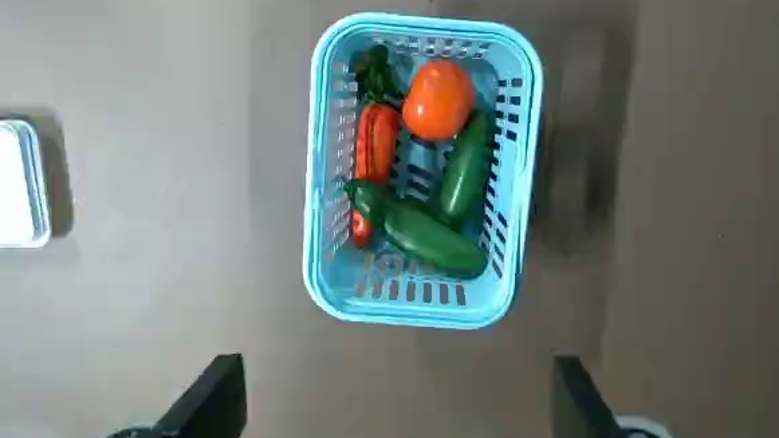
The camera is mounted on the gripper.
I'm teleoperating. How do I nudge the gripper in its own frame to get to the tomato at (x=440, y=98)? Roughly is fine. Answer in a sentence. The move is 0.02 metres to the right, 0.09 metres up and 0.37 metres forward.
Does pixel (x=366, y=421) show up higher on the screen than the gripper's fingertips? No.
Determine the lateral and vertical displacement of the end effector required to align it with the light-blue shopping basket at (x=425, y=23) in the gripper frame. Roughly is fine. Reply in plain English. 0.00 metres to the right and 0.15 metres up to line up with the light-blue shopping basket at (x=425, y=23).
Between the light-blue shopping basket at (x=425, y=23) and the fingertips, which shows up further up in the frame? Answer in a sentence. The light-blue shopping basket at (x=425, y=23) is further up in the frame.
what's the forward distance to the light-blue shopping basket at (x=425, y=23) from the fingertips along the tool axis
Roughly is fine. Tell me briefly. That'd be 0.30 metres.
